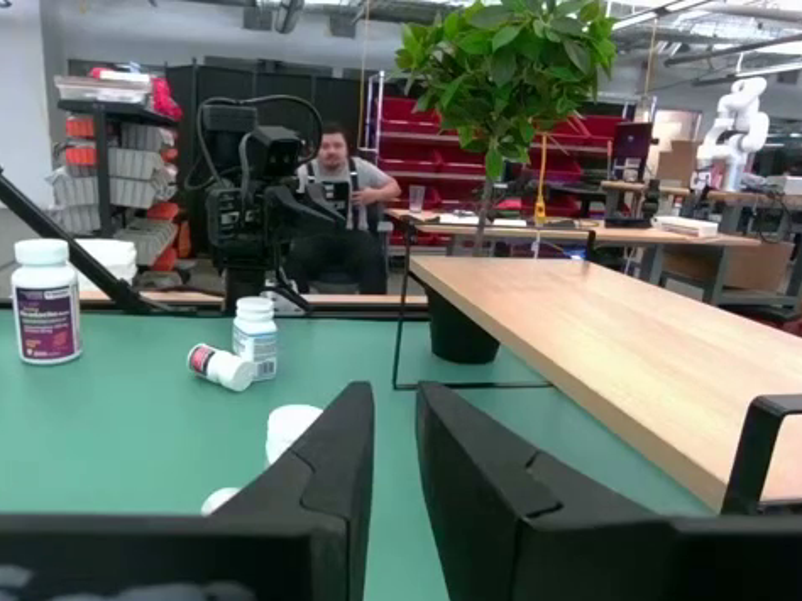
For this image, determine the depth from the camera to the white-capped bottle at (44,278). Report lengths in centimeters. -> The white-capped bottle at (44,278) lies at roughly 55.7 cm from the camera.
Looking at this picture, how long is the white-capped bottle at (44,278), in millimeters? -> In the real world, the longest dimension of the white-capped bottle at (44,278) is about 130 mm.
